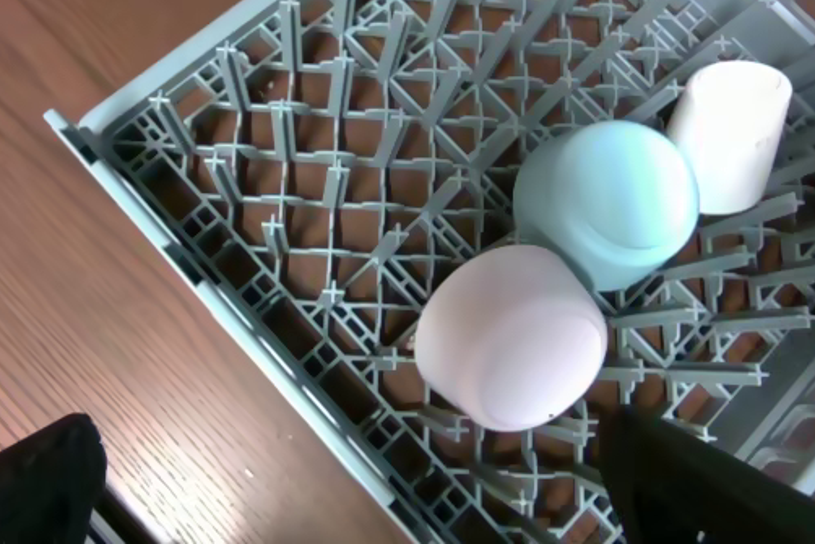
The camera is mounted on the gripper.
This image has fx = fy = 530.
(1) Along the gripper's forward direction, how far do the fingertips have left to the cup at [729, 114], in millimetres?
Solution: The along-axis distance from the fingertips to the cup at [729, 114] works out to 274 millimetres.
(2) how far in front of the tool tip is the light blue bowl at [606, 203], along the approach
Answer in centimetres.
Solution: To be level with the light blue bowl at [606, 203], the gripper must still advance 23.9 centimetres.
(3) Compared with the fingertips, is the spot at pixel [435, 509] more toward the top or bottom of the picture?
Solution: The spot at pixel [435, 509] is nearer the bottom of the picture than the fingertips.
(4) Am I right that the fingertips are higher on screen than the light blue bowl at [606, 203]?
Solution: No.
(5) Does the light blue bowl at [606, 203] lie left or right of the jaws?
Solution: Compared with the jaws, the light blue bowl at [606, 203] is off to the right.
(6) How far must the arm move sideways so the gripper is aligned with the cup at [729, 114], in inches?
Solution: Relative to the jaws, the side-to-side position of the cup at [729, 114] is 9.9 inches to the right.
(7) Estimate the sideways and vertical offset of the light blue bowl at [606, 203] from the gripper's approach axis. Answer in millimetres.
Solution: The alignment correction needed for the light blue bowl at [606, 203] in the gripper's own frame is 164 millimetres to the right and 45 millimetres down.
